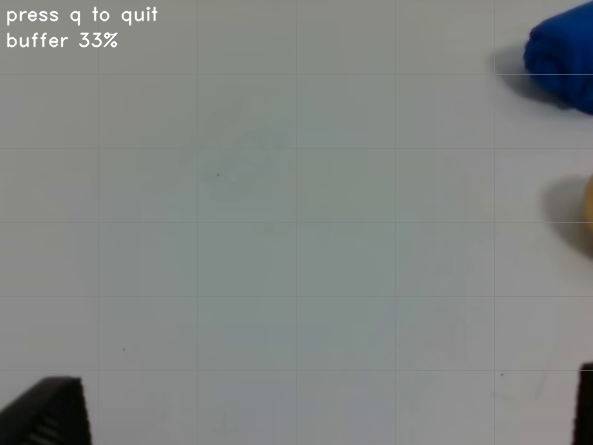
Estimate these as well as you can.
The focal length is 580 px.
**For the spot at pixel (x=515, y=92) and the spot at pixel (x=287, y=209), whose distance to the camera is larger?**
spot at pixel (x=515, y=92)

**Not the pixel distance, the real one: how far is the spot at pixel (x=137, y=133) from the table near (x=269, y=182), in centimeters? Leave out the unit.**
10.7

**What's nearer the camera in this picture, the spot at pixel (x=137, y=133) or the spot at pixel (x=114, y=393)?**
spot at pixel (x=114, y=393)

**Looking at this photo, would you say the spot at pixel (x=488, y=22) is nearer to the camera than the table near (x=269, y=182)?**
no

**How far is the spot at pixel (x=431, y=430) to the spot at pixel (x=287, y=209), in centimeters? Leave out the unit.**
15.7

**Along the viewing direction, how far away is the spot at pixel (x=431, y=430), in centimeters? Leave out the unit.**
29.0

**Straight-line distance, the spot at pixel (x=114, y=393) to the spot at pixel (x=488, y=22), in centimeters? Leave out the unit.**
42.0

